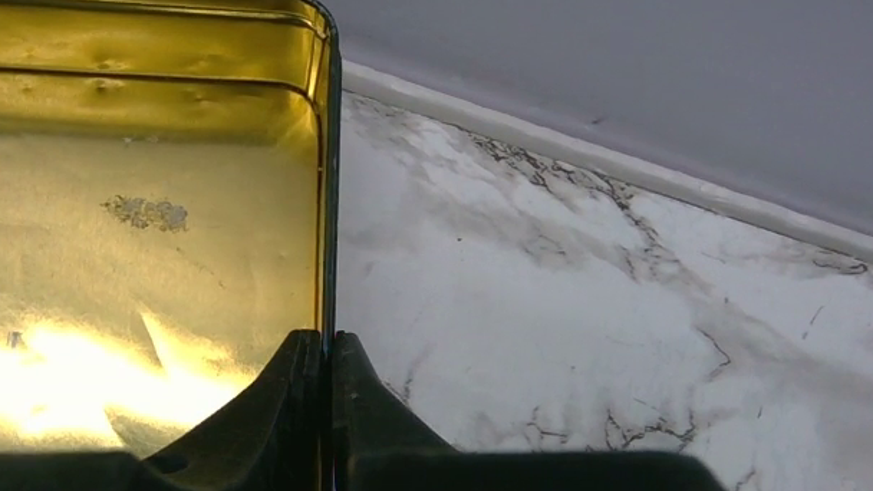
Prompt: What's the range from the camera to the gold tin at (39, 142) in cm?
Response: 19.0 centimetres

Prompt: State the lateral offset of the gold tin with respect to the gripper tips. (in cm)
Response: 9.0 centimetres to the left

